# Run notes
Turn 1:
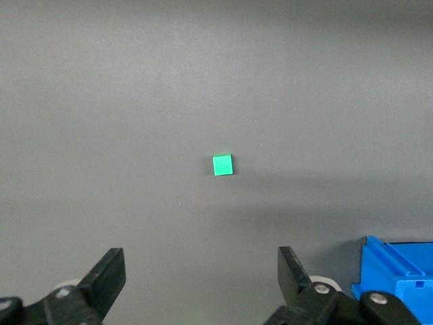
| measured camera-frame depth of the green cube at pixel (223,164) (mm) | 510 |
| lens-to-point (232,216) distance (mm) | 557 |
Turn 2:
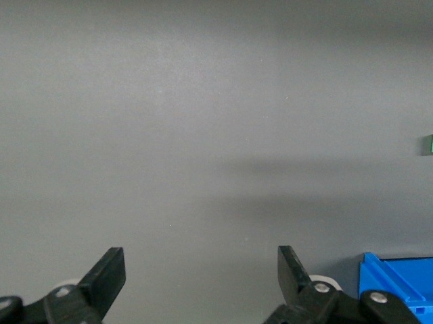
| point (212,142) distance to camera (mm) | 496 |
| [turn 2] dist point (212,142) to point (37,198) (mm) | 377 |
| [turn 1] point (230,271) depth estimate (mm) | 584 |
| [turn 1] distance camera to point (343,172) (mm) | 528 |
